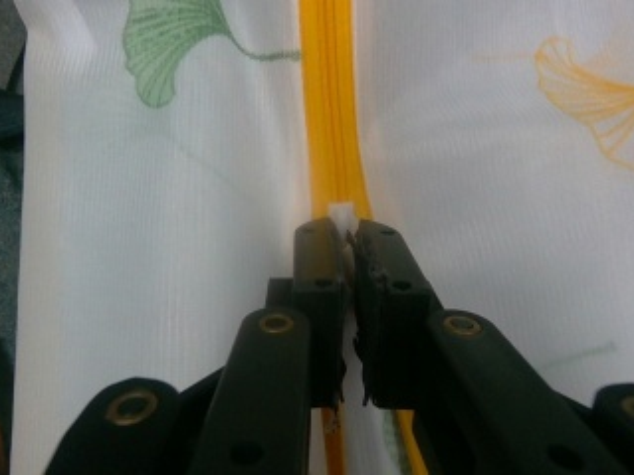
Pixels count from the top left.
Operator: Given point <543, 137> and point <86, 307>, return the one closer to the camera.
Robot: Point <86, 307>
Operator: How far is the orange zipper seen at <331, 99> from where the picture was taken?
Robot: 10.8 cm
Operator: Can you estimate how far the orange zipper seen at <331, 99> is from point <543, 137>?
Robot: 6.1 cm
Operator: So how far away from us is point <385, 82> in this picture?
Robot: 11.2 cm
